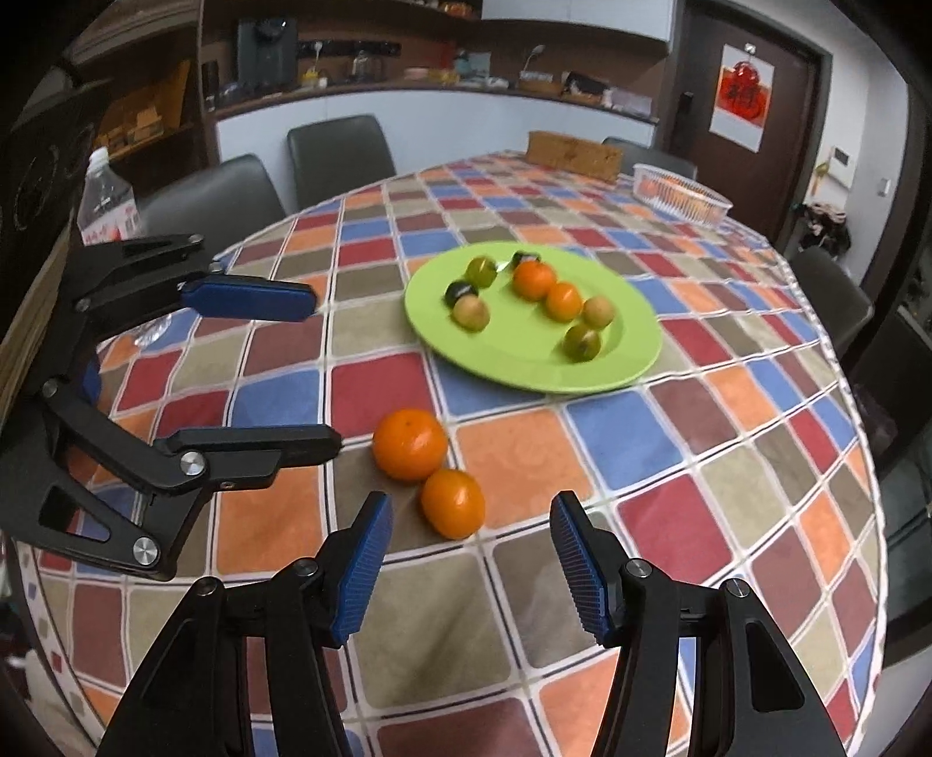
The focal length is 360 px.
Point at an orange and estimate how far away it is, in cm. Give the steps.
Position in the image: (409, 440)
Opposite edges: (372, 445), (447, 445)
Size in pixels = 447 - 372 = 75 px
Real size ~ 3.9 cm
Distance = focal length * real size / size in pixels = 360 * 3.9 / 75 = 18.7 cm
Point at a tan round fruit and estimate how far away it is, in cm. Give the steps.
Position in the image: (470, 311)
Opposite edges: (457, 302), (487, 325)
Size in pixels = sqrt((487 - 457)**2 + (325 - 302)**2) = 38 px
Real size ~ 2.8 cm
Distance = focal length * real size / size in pixels = 360 * 2.8 / 38 = 26.5 cm
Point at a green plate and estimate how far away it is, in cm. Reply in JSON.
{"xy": [516, 350], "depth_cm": 26.4}
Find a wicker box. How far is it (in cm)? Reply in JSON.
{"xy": [554, 151], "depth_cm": 76.0}
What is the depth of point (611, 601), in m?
0.072
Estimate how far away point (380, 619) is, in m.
0.142
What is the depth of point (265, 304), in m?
0.127
